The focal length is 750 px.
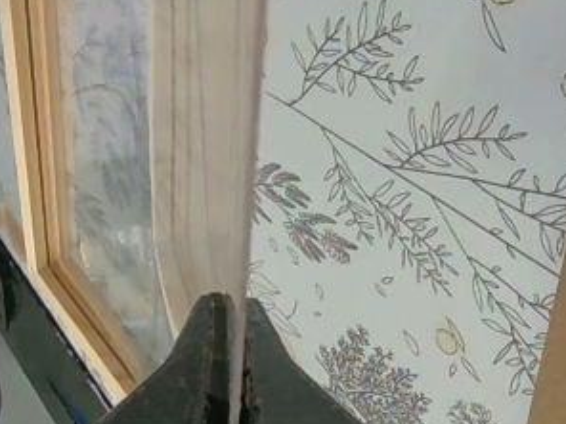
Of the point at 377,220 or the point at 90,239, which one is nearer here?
the point at 377,220

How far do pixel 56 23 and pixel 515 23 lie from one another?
0.809 feet

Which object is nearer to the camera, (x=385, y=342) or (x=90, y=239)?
(x=385, y=342)

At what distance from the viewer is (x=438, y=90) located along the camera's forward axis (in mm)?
185

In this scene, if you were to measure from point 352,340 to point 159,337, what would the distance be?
15.3 cm

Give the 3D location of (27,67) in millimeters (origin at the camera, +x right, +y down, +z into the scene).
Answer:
(-126, -71, 363)

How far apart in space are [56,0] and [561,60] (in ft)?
0.83

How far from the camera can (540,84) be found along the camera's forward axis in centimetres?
16.3

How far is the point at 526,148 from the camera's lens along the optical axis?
6.72 inches

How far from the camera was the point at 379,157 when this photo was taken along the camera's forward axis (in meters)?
0.21

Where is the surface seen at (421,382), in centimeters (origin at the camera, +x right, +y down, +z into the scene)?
(4.1, 5.1, 22.4)

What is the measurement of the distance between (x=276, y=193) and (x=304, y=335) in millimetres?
52

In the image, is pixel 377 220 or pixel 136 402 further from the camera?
pixel 377 220

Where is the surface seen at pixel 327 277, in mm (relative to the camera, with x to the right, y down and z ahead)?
(14, 21, 245)

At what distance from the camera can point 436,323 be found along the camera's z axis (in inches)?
8.29

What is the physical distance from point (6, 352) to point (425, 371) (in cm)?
51.7

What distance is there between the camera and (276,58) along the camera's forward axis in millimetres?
228

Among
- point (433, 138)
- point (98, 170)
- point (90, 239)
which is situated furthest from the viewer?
point (90, 239)

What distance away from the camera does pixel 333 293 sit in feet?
0.80

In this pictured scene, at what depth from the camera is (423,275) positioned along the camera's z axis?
0.21m

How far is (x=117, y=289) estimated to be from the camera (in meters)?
0.39

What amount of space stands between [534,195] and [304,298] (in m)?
0.10

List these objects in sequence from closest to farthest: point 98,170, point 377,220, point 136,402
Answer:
point 136,402 → point 377,220 → point 98,170
